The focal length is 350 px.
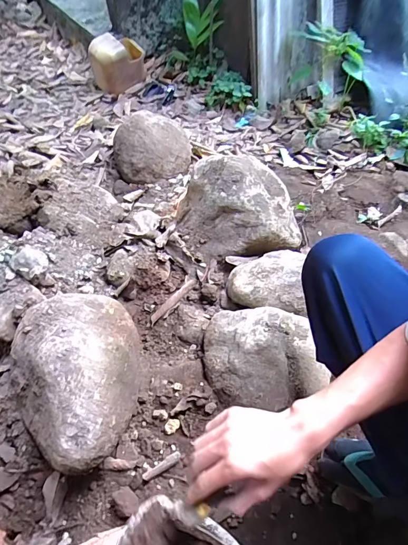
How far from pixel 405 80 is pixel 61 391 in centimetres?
151.5

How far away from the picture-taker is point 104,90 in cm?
148.1

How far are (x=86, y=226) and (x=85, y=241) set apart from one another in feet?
0.130

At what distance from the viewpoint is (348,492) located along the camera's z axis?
606 mm

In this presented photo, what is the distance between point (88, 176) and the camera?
113.3 centimetres

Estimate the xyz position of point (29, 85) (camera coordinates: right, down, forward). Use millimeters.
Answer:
(-757, -812, 1526)

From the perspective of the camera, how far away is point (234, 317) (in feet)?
2.368

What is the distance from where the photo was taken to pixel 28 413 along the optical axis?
0.589 meters

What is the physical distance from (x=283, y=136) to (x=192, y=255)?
31.07 inches

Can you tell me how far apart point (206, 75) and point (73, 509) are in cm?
156.7

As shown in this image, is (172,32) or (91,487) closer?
(91,487)

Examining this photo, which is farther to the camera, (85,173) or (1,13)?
(1,13)

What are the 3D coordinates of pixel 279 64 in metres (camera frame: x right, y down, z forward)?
(0.293, -0.807, 1.361)

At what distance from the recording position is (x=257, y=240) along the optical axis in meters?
0.860

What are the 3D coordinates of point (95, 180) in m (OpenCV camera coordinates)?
(-0.350, -0.297, 1.133)

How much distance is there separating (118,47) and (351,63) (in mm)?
893

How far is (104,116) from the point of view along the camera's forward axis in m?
1.373

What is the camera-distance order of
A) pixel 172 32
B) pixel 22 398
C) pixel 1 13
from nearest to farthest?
pixel 22 398 < pixel 172 32 < pixel 1 13

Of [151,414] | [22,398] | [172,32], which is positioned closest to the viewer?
[22,398]

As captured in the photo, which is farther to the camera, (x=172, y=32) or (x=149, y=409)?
(x=172, y=32)

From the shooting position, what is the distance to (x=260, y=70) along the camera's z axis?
138.9 centimetres

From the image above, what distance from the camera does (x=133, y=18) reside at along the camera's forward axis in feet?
4.981

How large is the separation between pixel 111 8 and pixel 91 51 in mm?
306
